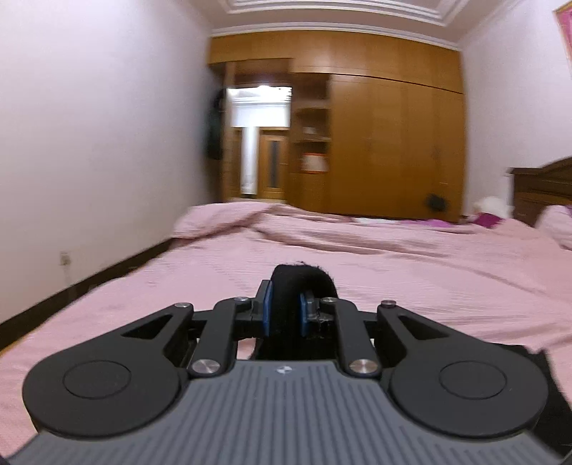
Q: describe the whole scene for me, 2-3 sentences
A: A two-fingered black gripper is in the foreground of a bedroom, with some dark fabric bunched up between its fingers. Behind it is a large bed with pale pink bedding. A tall brown wardrobe stands at the back between white walls.
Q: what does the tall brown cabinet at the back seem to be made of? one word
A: Wood
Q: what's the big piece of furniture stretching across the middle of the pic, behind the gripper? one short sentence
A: It's a bed with pale pink bedding.
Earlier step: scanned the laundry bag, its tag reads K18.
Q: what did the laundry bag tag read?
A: It read K18
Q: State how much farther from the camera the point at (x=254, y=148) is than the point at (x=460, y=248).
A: 2.57 meters.
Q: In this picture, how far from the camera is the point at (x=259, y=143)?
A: 3.58 meters.
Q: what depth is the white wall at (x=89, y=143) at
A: 1.37 meters.
